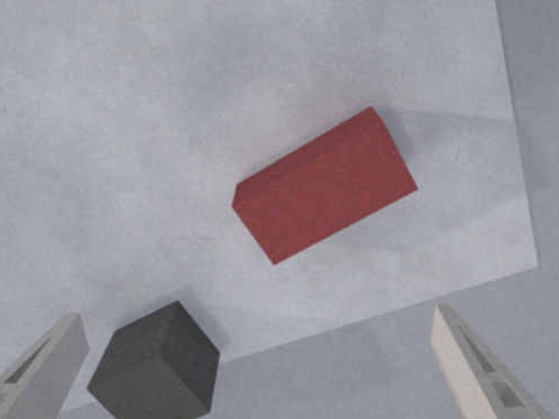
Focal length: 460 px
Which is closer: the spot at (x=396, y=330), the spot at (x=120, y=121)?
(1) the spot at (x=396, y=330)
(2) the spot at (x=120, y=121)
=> (2) the spot at (x=120, y=121)
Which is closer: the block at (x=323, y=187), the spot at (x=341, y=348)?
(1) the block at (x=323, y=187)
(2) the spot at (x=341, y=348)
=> (1) the block at (x=323, y=187)
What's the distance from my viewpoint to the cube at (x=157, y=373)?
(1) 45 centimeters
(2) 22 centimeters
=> (2) 22 centimeters
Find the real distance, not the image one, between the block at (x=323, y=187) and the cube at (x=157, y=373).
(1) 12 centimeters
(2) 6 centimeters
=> (1) 12 centimeters
